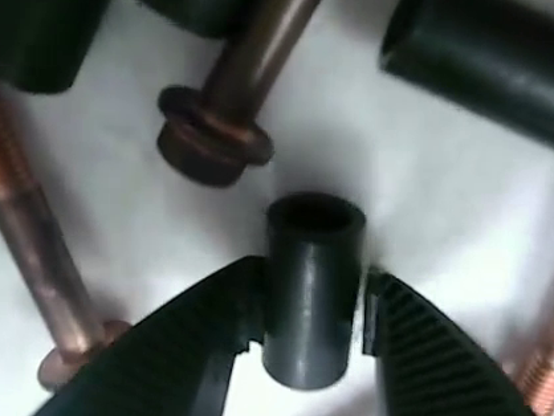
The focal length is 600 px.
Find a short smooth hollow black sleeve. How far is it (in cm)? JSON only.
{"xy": [314, 273], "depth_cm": 11.5}
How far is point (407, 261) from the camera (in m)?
0.137
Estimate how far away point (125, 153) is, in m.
0.126
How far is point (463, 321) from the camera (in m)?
0.143
